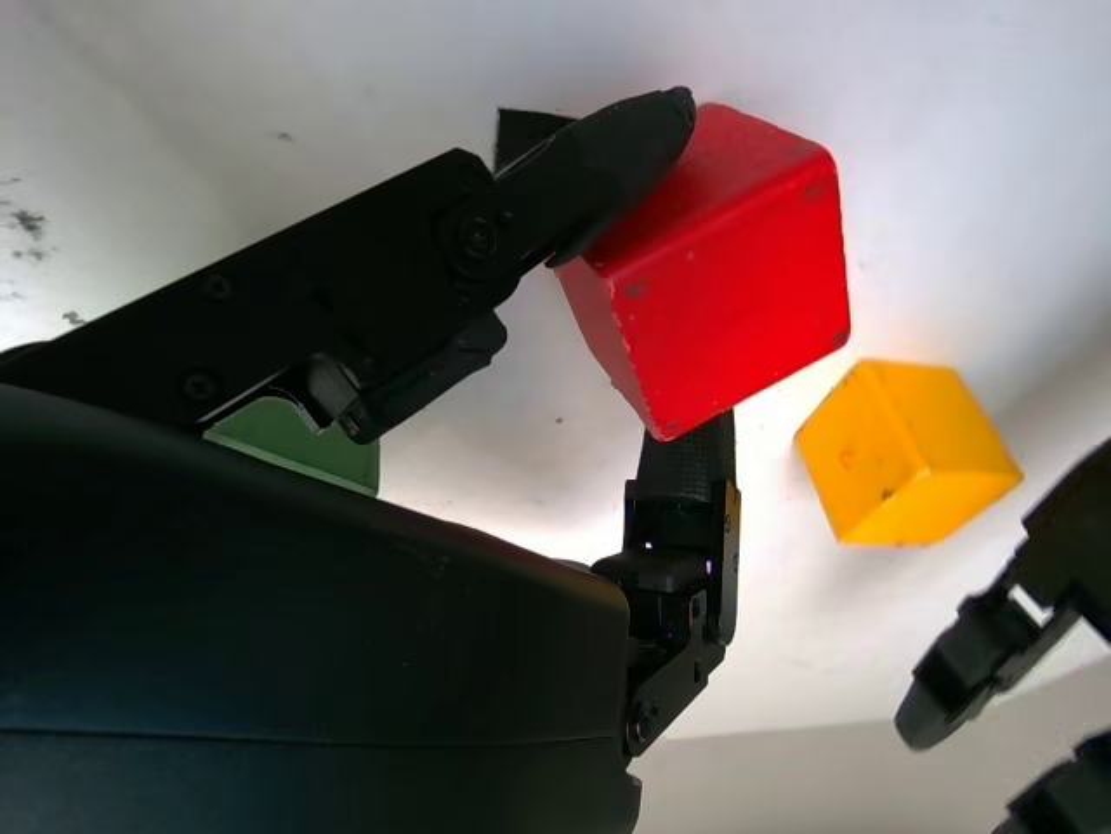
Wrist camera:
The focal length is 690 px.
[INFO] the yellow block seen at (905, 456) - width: 6.4cm.
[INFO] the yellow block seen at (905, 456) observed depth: 21.8cm.
